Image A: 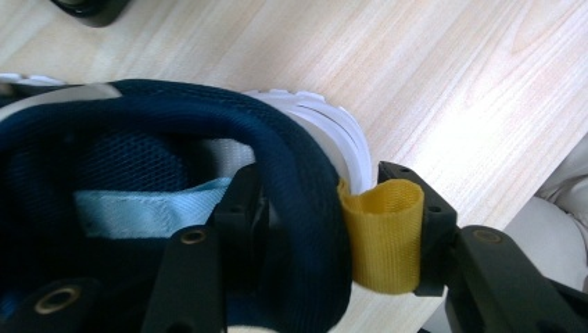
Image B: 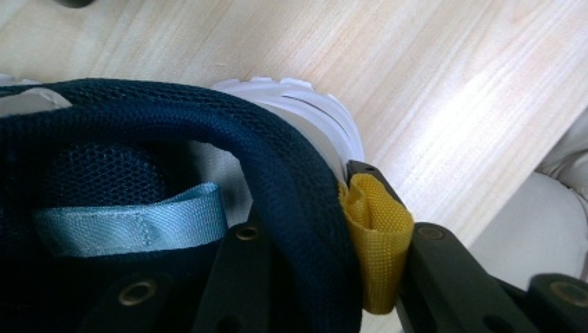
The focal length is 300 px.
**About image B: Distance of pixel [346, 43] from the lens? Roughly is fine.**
15 cm.

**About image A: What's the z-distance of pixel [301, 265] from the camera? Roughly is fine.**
7 cm.

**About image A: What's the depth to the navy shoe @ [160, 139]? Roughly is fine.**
11 cm.

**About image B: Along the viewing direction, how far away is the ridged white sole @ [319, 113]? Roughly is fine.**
14 cm.

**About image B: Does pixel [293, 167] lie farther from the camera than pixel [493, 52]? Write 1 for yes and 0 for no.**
0

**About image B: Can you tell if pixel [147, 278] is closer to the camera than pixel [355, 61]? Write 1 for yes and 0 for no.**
1

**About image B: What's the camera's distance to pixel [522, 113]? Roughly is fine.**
17 cm.

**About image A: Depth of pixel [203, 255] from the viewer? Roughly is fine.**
6 cm.

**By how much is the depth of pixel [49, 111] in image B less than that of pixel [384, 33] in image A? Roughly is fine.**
9 cm.

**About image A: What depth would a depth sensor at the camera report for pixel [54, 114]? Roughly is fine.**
10 cm.

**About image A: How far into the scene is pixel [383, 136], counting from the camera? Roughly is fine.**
17 cm.

